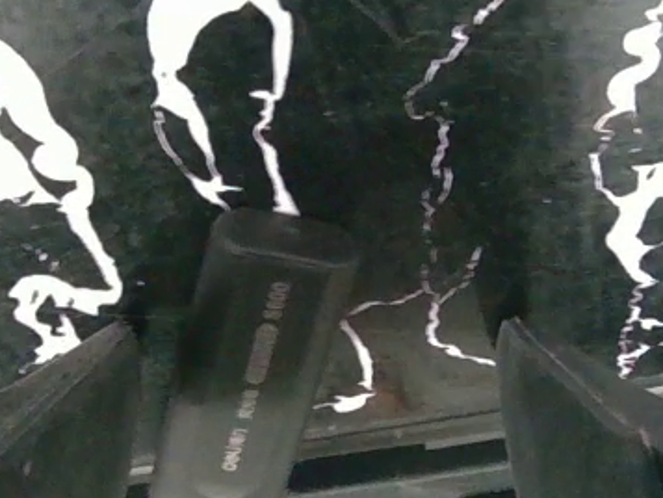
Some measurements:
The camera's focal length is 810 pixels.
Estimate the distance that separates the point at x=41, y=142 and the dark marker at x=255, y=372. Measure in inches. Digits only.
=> 2.1
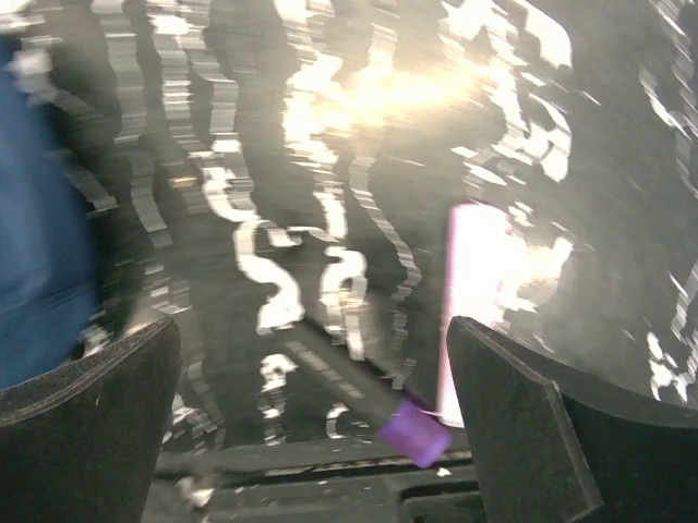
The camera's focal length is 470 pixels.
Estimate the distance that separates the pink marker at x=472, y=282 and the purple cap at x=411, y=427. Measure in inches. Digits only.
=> 3.3
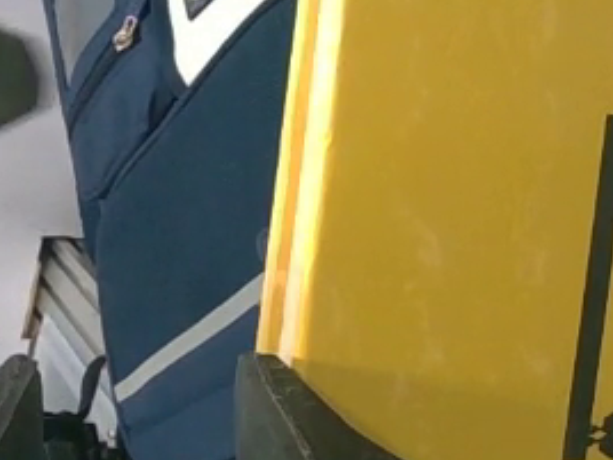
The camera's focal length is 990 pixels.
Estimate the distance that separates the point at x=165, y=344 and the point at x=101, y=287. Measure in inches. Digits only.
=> 2.9
